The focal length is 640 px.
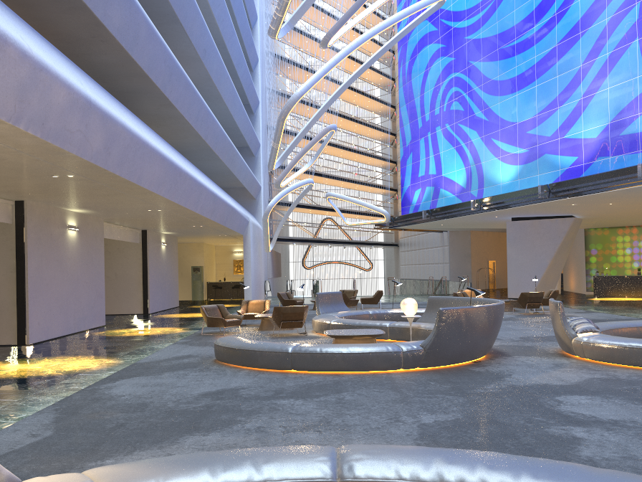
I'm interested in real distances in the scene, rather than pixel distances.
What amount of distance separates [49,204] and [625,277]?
87.3ft

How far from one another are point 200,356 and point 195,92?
8711 millimetres

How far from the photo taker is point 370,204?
37.7 m

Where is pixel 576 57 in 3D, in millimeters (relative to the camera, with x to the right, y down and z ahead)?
(9984, -7177, 25416)

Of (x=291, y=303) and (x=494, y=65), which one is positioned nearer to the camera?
(x=291, y=303)

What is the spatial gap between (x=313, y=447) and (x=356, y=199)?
112ft

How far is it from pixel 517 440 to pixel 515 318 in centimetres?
1479

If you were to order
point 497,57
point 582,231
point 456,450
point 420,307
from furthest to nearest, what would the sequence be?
point 582,231 > point 497,57 > point 420,307 > point 456,450

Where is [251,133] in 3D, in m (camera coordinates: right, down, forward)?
(-3.73, -5.79, 34.32)

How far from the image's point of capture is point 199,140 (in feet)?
80.4

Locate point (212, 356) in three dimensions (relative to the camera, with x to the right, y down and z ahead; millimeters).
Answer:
(-2110, 2234, 12213)

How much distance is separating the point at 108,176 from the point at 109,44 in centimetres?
400

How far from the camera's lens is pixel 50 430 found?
21.3 ft

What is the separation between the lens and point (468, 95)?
33.1m

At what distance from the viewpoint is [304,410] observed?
7281 mm

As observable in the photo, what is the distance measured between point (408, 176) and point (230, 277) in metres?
13.4

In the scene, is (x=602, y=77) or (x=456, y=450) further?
(x=602, y=77)

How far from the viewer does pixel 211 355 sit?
12327mm

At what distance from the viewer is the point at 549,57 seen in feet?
88.6

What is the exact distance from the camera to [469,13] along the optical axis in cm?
3304

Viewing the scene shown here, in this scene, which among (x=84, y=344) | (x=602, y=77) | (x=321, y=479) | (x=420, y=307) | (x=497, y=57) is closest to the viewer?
(x=321, y=479)

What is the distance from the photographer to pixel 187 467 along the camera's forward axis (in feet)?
12.6

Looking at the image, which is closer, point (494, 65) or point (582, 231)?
point (494, 65)
